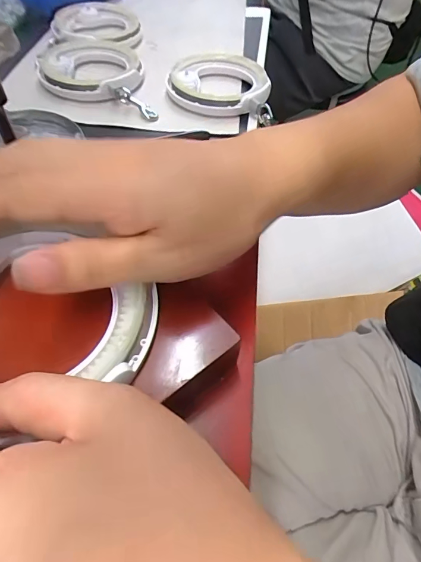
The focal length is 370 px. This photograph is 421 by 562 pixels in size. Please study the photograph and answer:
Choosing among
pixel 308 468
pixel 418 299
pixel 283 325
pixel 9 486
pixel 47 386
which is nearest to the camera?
pixel 9 486

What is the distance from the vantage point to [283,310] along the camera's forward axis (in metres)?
0.815

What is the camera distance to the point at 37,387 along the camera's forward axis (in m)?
0.132

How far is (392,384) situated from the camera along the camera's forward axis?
37.5 cm

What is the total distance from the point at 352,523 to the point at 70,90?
1.831 feet

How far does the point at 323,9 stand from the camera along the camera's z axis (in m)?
0.907

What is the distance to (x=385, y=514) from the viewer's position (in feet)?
1.099

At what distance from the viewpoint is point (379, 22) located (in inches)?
35.00

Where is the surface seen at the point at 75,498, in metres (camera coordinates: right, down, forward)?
(-0.034, 0.055, 0.093)

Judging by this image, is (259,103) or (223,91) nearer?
(259,103)

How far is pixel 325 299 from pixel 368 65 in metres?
0.677

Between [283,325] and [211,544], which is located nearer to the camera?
[211,544]

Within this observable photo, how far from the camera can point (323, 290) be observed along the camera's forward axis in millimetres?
813

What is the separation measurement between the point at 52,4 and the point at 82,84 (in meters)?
0.256

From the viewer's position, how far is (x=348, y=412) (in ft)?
1.212

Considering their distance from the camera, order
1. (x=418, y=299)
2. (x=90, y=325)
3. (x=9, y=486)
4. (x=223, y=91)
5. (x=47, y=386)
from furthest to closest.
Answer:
(x=223, y=91), (x=418, y=299), (x=90, y=325), (x=47, y=386), (x=9, y=486)

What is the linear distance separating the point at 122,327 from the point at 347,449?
277 mm

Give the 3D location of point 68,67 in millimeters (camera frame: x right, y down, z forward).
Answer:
(-181, -272, 470)

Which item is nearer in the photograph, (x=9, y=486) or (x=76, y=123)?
(x=9, y=486)

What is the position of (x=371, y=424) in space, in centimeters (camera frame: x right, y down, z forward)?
(15.6, 13.8, 35.5)

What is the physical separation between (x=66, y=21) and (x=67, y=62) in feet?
0.448

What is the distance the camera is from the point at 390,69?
42.42 inches

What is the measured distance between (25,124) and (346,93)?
0.990 meters
